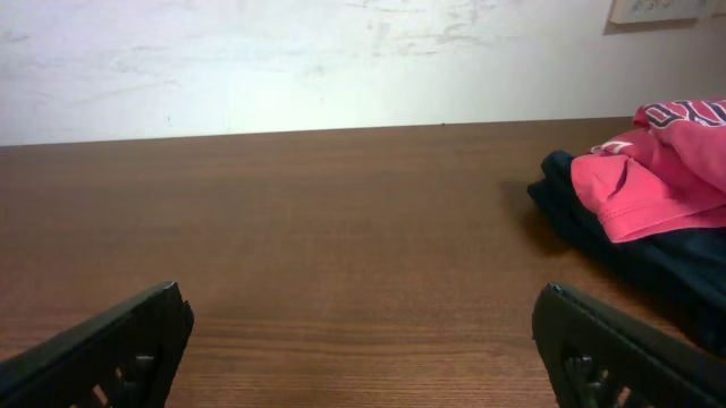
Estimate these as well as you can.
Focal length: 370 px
- I want to know how far the point at <568, 90> is from the camera. A rough figure will do.
- about 0.57 m
- I want to know how far the point at <276, 181> is from the camera. A rough figure will do.
- about 0.49 m
- I want to know how far the point at <596, 136> is from the camera. A rough figure will do.
- about 0.54 m
- I want to know how far the point at <546, 77> is from the camera. A rough figure will do.
- about 0.56 m
- I want to know how far the point at <535, 102> is from the camera. A rough figure will do.
- about 0.58 m
- I want to know how far the point at <83, 183> is from the camera. A rough figure will do.
- about 0.52 m
- Checking: how far is the point at <83, 183> from the point at <596, 136>? A rough figure will do.
- about 0.75 m
- How much distance separates the camera from the point at <440, 379>? A rough figure will do.
- about 0.25 m
